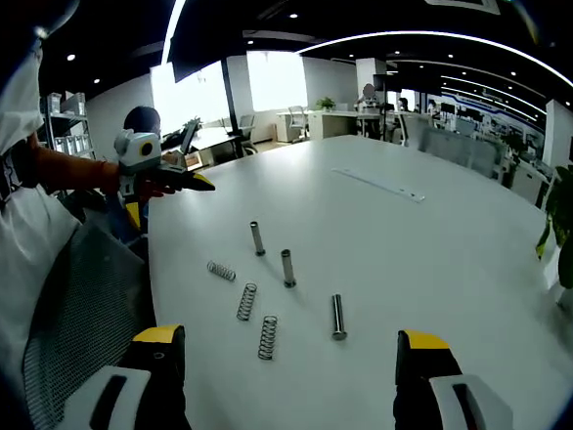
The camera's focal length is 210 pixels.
> Under 51 centimeters from the camera, the spot at pixel (394, 312)?
Yes
> The spot at pixel (394, 312) is how far from the spot at pixel (358, 263)?
Approximately 9.7 centimeters
> Please report the distance between the lens and the spot at pixel (285, 60).
Approximately 409.0 centimeters
> If you stretched a string from the spot at pixel (285, 60) straight to the spot at pixel (321, 81), how long would it be?
Approximately 117.0 centimeters
> nearer the camera? the spot at pixel (205, 382) or the spot at pixel (118, 259)
The spot at pixel (205, 382)
